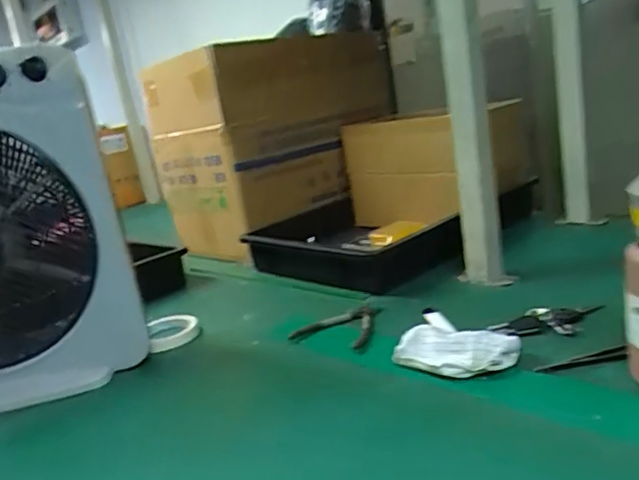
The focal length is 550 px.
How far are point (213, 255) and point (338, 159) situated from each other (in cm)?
33.6

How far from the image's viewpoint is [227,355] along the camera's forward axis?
74.3cm

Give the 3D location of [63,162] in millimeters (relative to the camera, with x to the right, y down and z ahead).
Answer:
(-299, -90, 644)

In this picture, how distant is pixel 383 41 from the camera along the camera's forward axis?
4.223 feet

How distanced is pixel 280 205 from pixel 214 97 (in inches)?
11.58

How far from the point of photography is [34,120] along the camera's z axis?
2.078 feet

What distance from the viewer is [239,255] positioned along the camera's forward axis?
1.13 meters

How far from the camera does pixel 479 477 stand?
446 millimetres

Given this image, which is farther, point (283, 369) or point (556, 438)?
point (283, 369)

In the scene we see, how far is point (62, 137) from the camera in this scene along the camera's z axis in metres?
0.64

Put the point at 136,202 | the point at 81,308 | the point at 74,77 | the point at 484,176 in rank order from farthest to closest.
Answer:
the point at 136,202 → the point at 484,176 → the point at 81,308 → the point at 74,77

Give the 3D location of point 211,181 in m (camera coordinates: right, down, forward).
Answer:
(-0.218, -0.118, 1.116)

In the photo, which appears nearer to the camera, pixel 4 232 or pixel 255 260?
pixel 4 232

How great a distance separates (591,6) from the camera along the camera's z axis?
1812 mm

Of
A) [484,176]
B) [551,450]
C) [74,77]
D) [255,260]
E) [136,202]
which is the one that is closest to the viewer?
[551,450]

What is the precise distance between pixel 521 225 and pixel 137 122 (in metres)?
1.44

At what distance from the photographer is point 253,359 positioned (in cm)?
71.9

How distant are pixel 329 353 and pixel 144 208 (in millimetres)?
1664

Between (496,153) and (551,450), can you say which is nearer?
(551,450)

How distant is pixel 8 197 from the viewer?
2.140 feet

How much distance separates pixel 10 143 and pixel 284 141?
593mm

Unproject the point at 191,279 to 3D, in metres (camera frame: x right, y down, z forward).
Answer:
(-0.261, 0.081, 1.122)

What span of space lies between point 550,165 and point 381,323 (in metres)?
0.63
